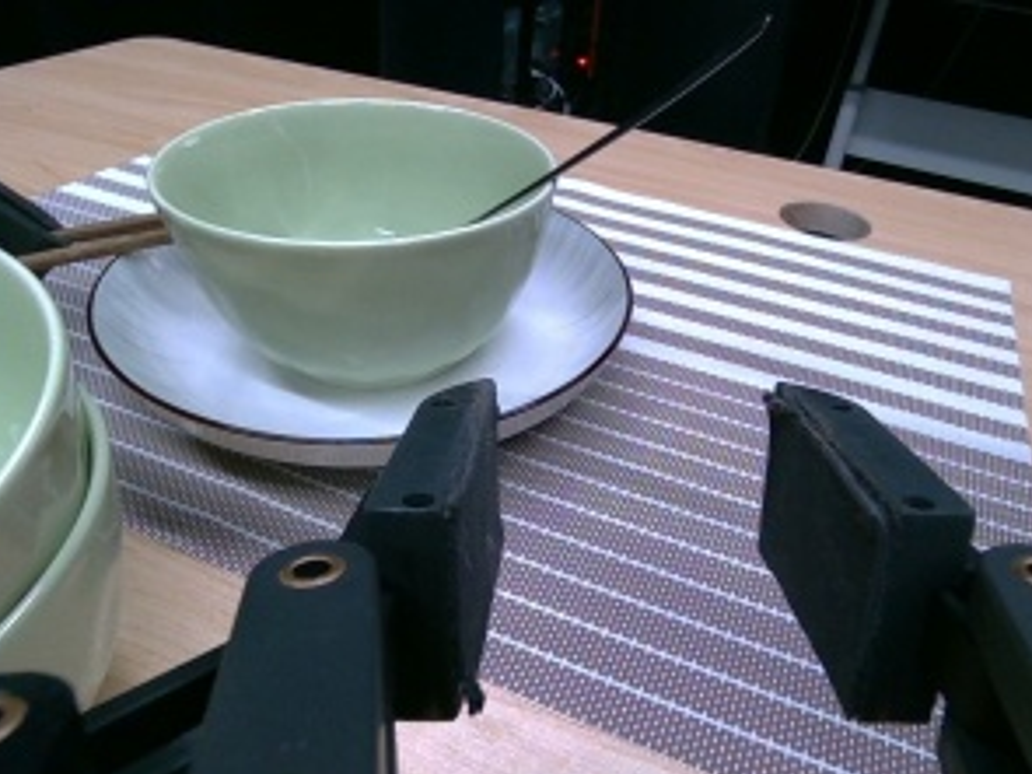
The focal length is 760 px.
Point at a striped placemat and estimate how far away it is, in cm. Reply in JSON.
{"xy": [648, 639], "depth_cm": 19.4}
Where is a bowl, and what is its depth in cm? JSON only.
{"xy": [323, 197], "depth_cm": 28.4}
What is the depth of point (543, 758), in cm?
16.8
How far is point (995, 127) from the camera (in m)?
1.582
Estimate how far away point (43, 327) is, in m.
0.131
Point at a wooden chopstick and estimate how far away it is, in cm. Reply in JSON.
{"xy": [113, 236], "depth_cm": 26.3}
